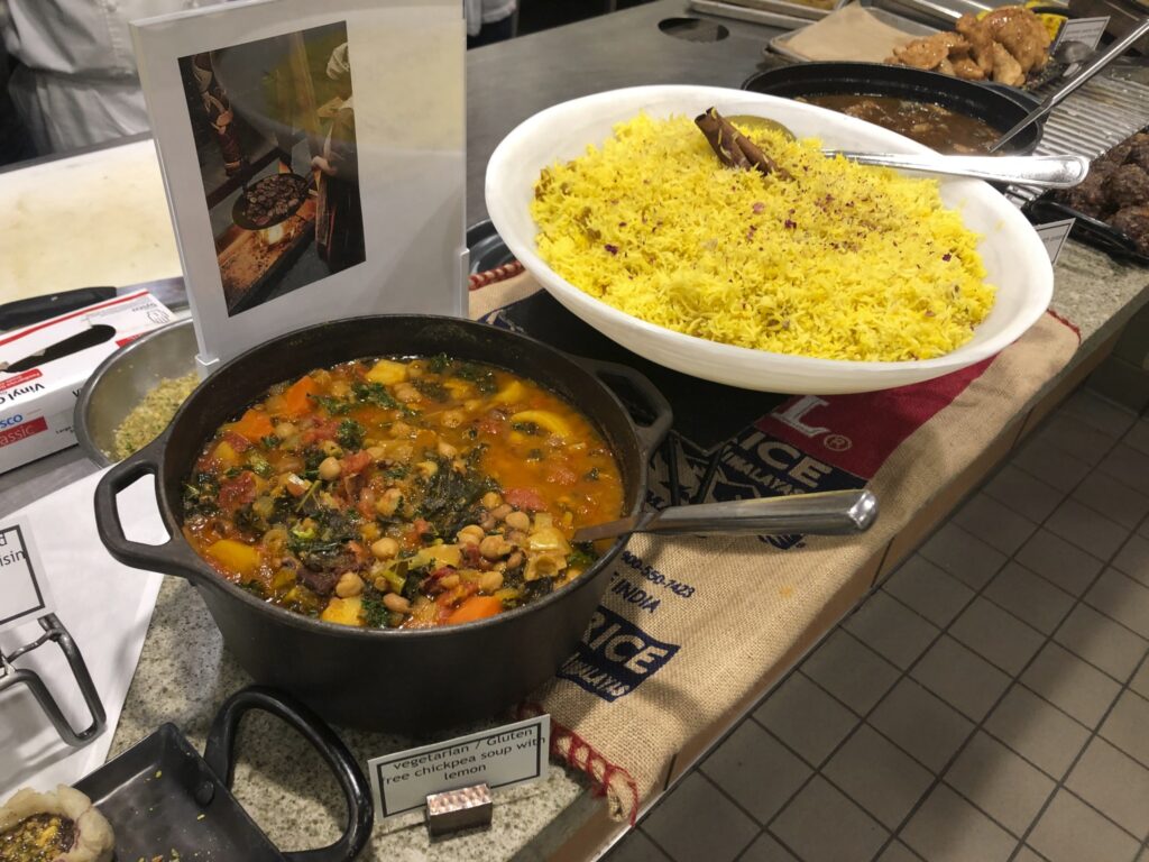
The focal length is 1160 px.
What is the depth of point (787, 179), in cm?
96.1
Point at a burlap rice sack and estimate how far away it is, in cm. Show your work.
Location: (756, 584)
Opposite edges: (554, 745), (1050, 318)
Apparent size = sqrt((1050 - 554)^2 + (745 - 318)^2) = 654 px
Physical size: about 45.4 cm
Depth = focal length * physical size / apparent size = 1160 * 45.4 / 654 = 80.5 cm
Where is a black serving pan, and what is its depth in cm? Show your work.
Location: (389, 656)
Opposite edges: (118, 559), (642, 504)
Apparent size = sqrt((642 - 118)^2 + (559 - 504)^2) = 527 px
Physical size: about 30.0 cm
Depth = focal length * physical size / apparent size = 1160 * 30.0 / 527 = 66.0 cm
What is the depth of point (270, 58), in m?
0.688
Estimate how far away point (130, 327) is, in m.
0.917
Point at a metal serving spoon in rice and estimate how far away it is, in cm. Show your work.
Location: (918, 163)
Opposite edges: (698, 126), (1084, 177)
Apparent size = sqrt((1084 - 698)^2 + (177 - 126)^2) = 389 px
Physical size: about 32.4 cm
Depth = focal length * physical size / apparent size = 1160 * 32.4 / 389 = 96.6 cm
